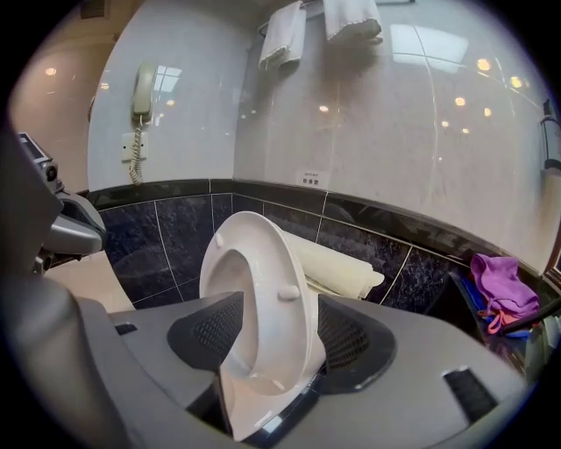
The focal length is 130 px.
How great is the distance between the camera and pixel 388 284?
26.9 cm

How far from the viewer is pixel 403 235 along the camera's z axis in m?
0.23

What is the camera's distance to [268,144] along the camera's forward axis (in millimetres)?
413

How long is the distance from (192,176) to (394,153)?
643 millimetres

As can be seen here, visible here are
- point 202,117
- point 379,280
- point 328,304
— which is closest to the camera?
point 328,304

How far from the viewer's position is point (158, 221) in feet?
1.29

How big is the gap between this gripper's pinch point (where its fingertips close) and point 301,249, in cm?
24.0

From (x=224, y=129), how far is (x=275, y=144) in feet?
0.94

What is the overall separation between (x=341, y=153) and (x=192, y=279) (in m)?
0.79

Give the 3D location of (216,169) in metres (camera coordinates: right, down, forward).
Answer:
(-0.284, -0.256, 0.520)

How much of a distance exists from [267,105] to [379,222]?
51.8cm

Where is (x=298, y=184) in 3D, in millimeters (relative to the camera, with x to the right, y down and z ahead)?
(49, -129, 380)

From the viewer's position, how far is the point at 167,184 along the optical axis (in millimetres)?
386

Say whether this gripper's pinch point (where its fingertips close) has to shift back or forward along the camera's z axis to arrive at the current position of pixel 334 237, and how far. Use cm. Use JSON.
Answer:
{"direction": "forward", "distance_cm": 23.8}

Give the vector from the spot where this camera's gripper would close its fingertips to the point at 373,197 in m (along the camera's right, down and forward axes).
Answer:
(0.215, -0.122, 0.156)

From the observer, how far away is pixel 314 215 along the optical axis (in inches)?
14.49

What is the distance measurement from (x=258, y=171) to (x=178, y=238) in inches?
16.93

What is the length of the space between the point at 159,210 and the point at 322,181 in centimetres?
56.6

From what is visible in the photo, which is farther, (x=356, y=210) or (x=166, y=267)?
(x=166, y=267)

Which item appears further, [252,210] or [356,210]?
[252,210]

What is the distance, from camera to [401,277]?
9.67 inches

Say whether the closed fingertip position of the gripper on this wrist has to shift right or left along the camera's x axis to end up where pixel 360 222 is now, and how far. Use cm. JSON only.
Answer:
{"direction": "right", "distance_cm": 19.6}

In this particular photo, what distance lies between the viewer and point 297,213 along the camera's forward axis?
1.321ft

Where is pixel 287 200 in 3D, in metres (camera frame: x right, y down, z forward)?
(0.019, -0.088, 0.415)

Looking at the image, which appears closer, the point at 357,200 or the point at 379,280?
the point at 379,280

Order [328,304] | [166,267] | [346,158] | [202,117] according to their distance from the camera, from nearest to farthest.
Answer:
[328,304] < [346,158] < [202,117] < [166,267]

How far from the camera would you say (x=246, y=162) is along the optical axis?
1.662 feet
